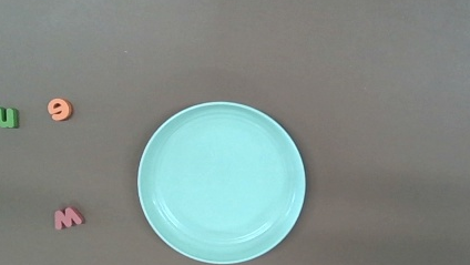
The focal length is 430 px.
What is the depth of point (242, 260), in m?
0.53
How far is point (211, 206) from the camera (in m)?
0.54
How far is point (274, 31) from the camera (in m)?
0.49
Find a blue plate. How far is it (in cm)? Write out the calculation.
Position in the image: (221, 171)
Edges: (139, 182), (305, 182)
Span in the image = 305 - 139 = 166 px
Actual span ≈ 19.8 cm
Distance = focal length · actual span / span in the image = 430 · 19.8 / 166 = 51.3 cm
